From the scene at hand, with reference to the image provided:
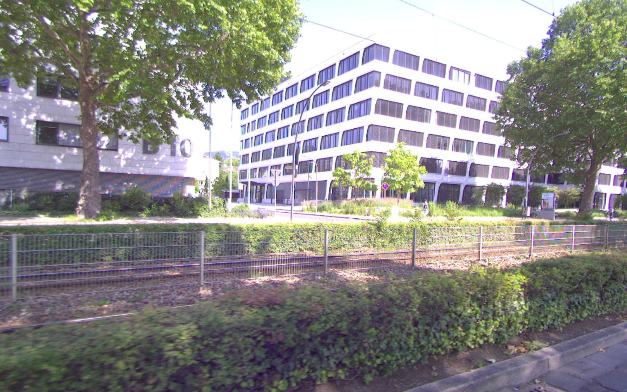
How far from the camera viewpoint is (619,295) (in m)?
5.68

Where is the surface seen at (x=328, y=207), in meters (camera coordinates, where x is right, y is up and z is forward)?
(1.61, -1.24, 42.11)

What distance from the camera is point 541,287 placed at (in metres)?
4.54

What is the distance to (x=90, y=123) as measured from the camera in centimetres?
1811

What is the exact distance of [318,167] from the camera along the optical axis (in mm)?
63335

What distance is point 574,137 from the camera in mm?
48530

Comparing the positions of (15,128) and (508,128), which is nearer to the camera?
(15,128)

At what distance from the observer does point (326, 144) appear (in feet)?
201

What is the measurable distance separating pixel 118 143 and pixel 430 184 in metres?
45.4

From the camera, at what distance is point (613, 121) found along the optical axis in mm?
39486

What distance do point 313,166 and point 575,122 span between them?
36229 mm

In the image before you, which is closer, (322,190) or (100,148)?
(100,148)

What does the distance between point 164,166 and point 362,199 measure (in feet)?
63.2

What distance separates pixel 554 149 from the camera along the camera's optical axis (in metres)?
47.5

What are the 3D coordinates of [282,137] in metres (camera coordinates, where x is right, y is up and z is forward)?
(-6.12, 10.80, 74.16)

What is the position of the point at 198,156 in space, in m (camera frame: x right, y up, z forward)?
(-9.85, 3.29, 32.40)

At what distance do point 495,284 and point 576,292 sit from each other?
5.63ft

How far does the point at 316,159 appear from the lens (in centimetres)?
6417

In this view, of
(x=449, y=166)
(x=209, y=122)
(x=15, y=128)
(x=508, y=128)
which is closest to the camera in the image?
(x=209, y=122)

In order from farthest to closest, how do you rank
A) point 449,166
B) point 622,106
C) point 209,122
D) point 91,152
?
point 449,166
point 622,106
point 209,122
point 91,152

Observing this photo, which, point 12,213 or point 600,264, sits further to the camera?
point 12,213

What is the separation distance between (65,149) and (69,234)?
2358cm

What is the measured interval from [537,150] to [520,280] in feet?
169
